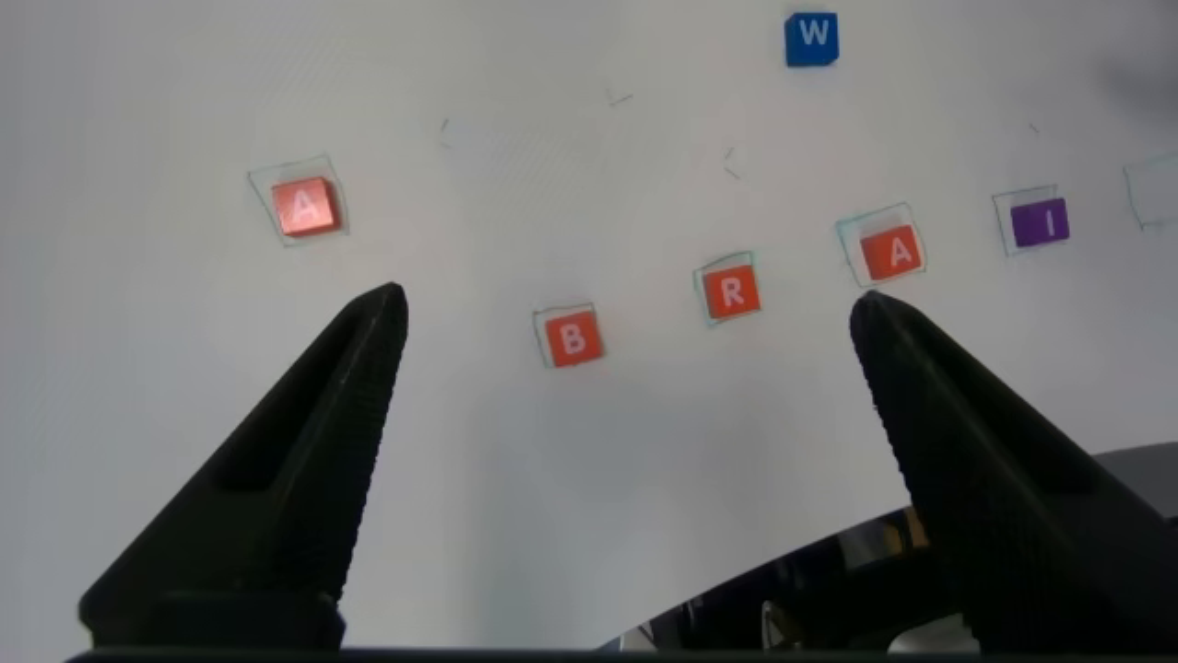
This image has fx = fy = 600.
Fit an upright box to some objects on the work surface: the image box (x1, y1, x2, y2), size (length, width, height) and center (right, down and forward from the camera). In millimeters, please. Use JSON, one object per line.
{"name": "red letter cube", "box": [861, 225, 922, 280], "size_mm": [34, 30, 16], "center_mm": [203, -53, 407]}
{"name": "purple letter cube", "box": [1011, 199, 1069, 247], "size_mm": [30, 29, 16], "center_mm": [319, -76, 425]}

